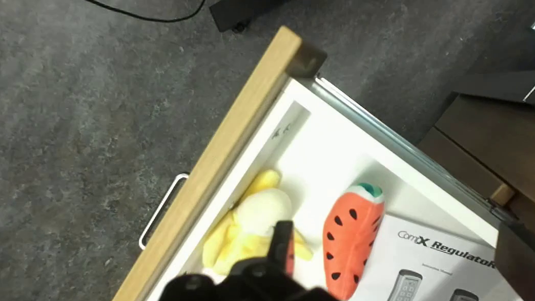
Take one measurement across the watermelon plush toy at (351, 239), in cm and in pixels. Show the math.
Real size ≈ 5.4 cm
Edge pixels: (323, 230), (371, 247)
Size in pixels = √((371 - 323)² + (247 - 230)²) = 51 px
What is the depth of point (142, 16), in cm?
110.6
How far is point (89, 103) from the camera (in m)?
1.207
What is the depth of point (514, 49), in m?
0.651
